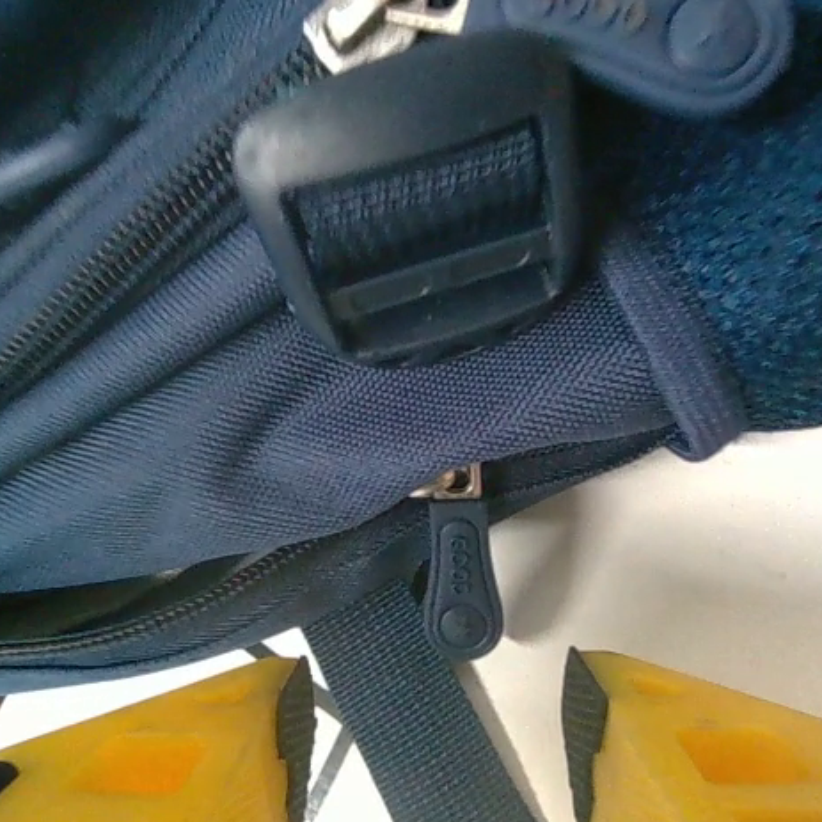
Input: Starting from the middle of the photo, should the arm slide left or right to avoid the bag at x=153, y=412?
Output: right
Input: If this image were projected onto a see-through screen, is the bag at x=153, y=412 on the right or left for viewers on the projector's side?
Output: left
